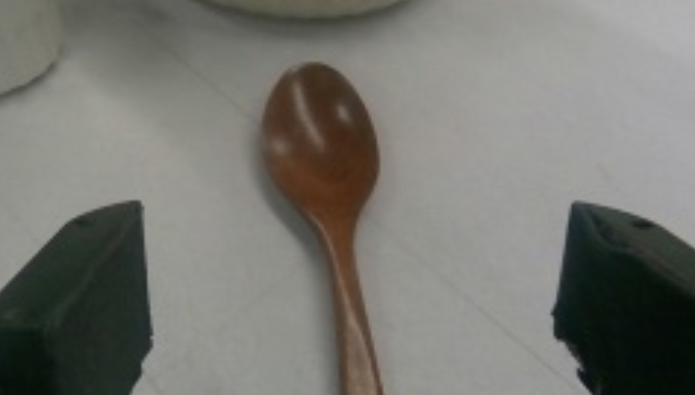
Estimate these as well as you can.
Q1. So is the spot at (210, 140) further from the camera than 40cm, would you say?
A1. nope

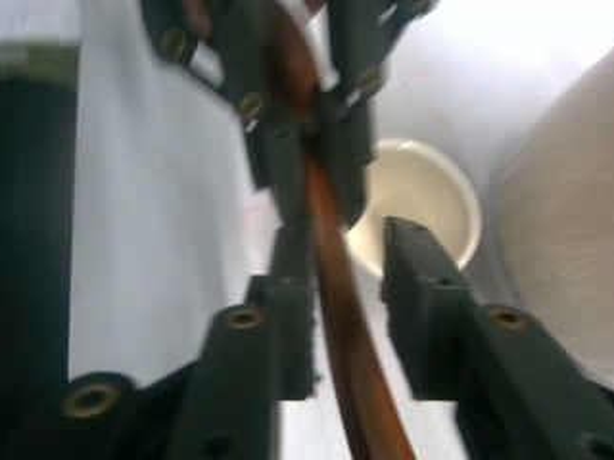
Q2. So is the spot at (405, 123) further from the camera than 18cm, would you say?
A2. yep

